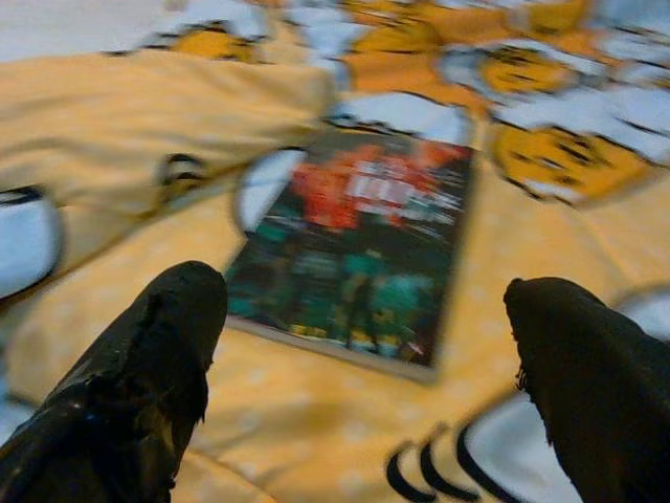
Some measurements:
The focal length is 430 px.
Compute the depth of the spot at pixel <115, 205> in camera coordinates.
Answer: About 10.8in
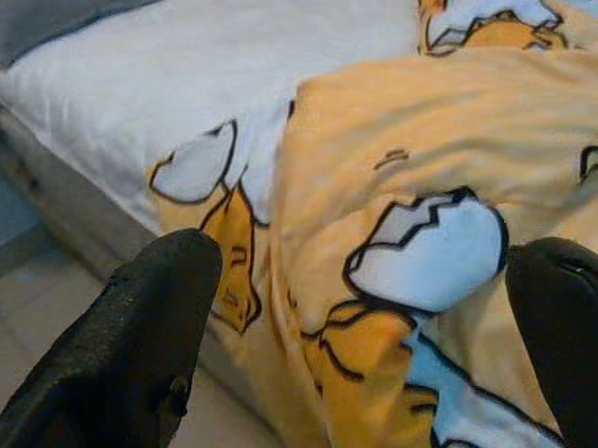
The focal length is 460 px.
Compute the depth of the spot at pixel <510, 403> in camera coordinates.
Answer: About 10.6in
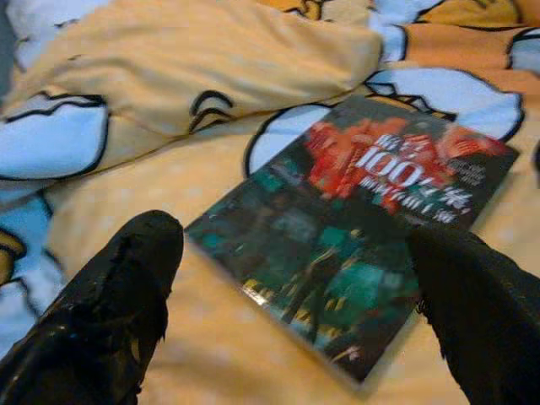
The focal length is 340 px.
Compute the depth of the spot at pixel <359, 133> in camera coordinates.
Answer: About 9.5in
